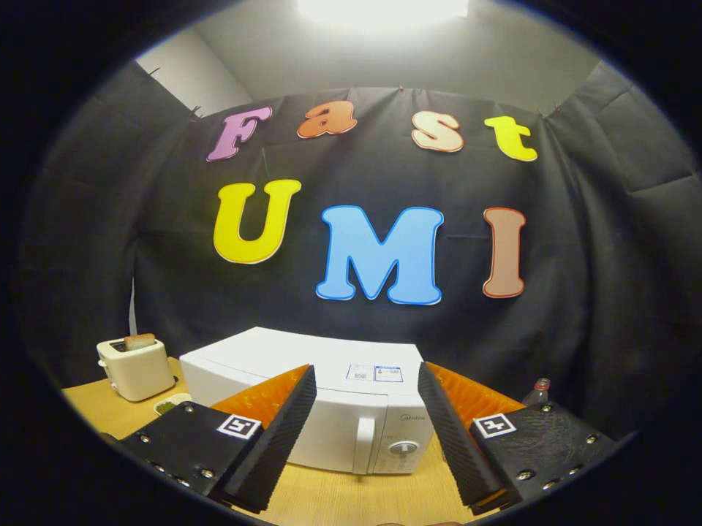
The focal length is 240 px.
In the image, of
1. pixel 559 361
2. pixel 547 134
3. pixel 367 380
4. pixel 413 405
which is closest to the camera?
pixel 413 405

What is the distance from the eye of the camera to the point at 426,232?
59.9 centimetres

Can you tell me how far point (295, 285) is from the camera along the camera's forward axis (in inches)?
24.73

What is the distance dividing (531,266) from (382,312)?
454 mm

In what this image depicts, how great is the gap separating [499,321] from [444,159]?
0.568 meters

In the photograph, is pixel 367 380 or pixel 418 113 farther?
pixel 418 113

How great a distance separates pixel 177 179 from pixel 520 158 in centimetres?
131.2

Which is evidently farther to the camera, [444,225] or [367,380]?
[444,225]

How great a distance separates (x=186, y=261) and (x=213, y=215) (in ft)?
0.654

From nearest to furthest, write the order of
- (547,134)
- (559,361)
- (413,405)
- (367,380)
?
1. (413,405)
2. (367,380)
3. (559,361)
4. (547,134)

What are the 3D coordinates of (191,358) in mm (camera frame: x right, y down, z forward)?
(-256, 167, 288)

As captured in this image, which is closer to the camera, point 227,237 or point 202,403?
point 202,403

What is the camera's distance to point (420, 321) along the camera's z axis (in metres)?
0.566

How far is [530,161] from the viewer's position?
1.939 ft

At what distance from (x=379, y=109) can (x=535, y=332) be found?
992 mm

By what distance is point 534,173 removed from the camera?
582 mm

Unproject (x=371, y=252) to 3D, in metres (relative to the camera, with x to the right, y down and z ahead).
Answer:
(0.051, -0.031, 0.611)

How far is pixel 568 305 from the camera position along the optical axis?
48.1cm

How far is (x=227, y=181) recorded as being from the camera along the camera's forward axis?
723 mm

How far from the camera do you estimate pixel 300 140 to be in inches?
28.58

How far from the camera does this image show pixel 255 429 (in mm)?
63

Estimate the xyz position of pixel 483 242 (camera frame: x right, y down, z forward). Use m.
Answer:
(0.353, -0.068, 0.571)

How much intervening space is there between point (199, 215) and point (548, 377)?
4.232ft
